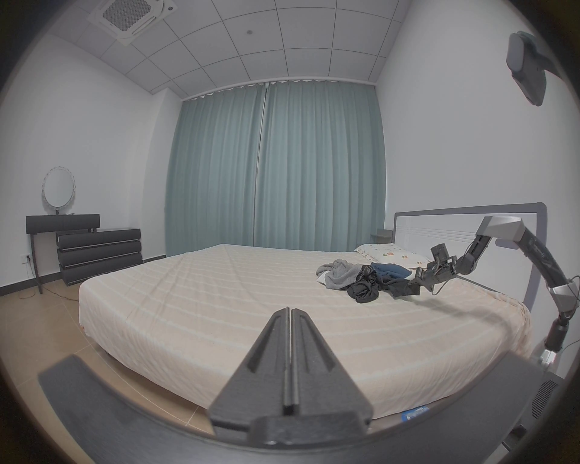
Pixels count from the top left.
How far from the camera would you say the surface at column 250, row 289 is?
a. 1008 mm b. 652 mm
b. 652 mm
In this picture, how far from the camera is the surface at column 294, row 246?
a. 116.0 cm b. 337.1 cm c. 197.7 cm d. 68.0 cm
c. 197.7 cm
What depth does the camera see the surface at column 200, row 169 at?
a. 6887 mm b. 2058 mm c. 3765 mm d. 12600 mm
b. 2058 mm
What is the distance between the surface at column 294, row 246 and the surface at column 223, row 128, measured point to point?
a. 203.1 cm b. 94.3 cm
a. 203.1 cm
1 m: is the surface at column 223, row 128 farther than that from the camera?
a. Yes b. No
a. Yes
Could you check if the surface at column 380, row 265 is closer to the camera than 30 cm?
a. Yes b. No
b. No
